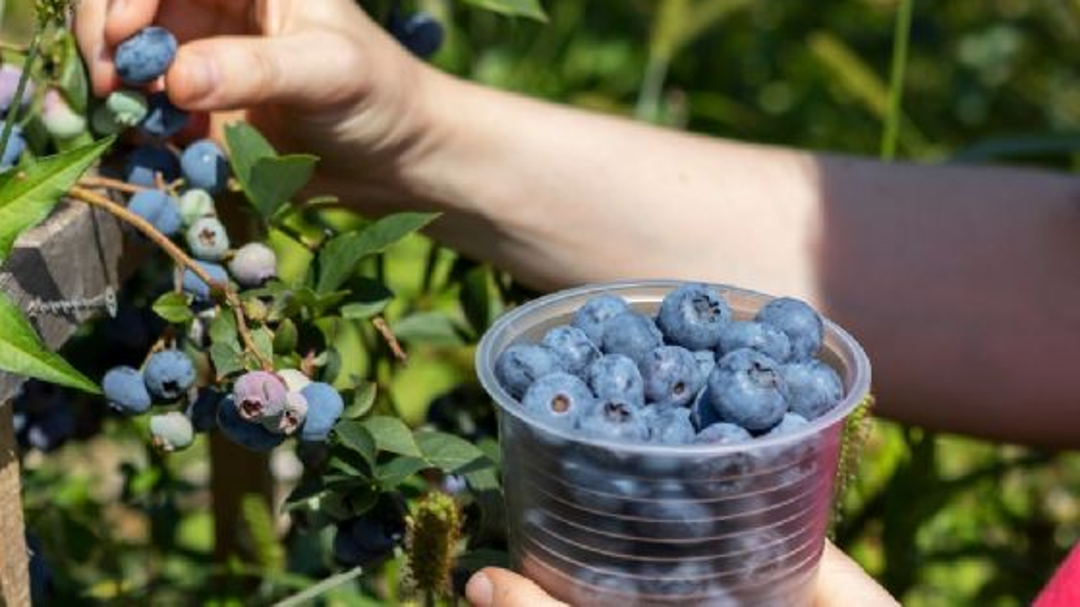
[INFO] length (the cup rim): 100 millimeters
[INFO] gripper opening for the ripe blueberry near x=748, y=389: 18 millimeters
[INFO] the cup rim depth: 640 millimeters
